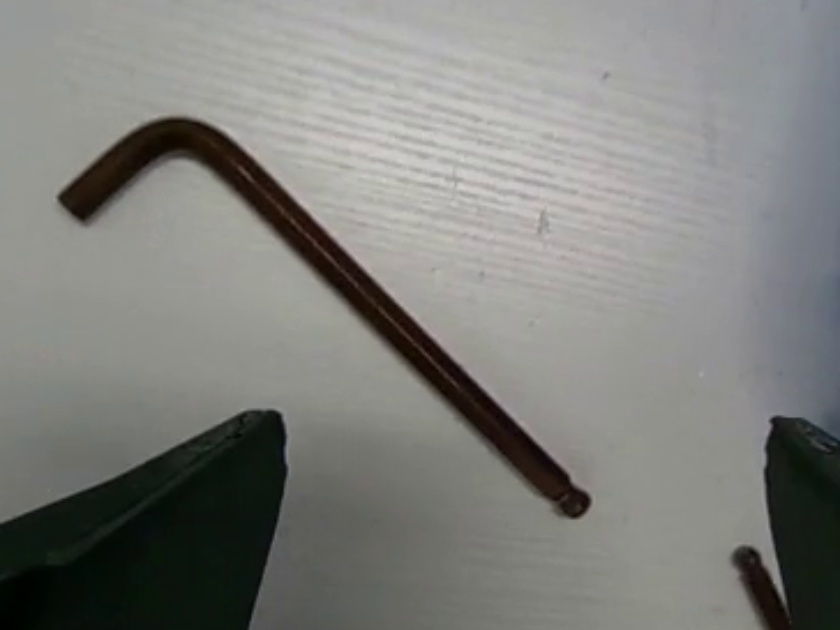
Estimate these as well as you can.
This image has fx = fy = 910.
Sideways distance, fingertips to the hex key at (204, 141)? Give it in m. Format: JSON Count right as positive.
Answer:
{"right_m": -0.096}
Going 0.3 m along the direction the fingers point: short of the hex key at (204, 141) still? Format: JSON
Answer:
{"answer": false}
